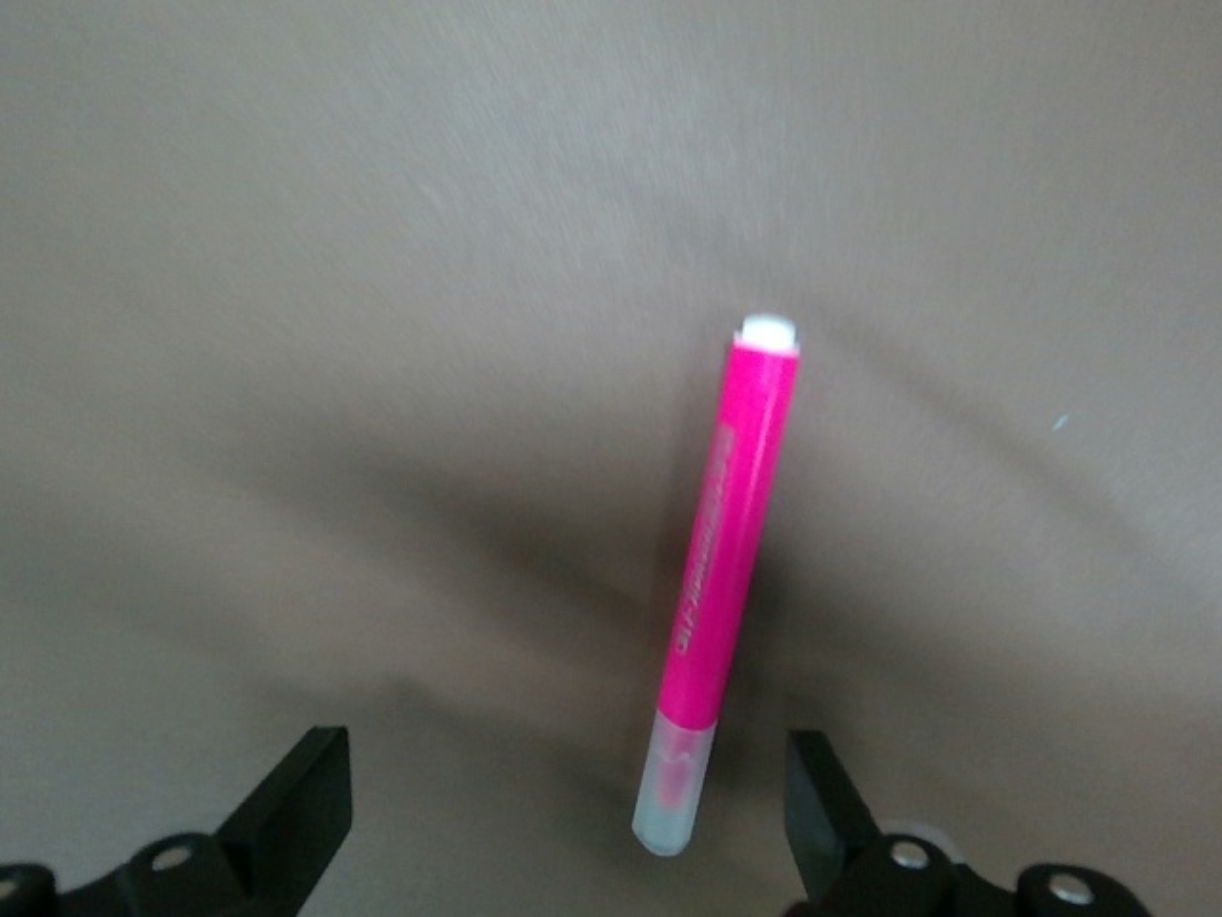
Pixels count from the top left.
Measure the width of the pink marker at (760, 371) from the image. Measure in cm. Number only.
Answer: 1.4
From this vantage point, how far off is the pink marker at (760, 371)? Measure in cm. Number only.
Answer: 14.8
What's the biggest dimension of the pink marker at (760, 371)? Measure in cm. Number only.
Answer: 12.7
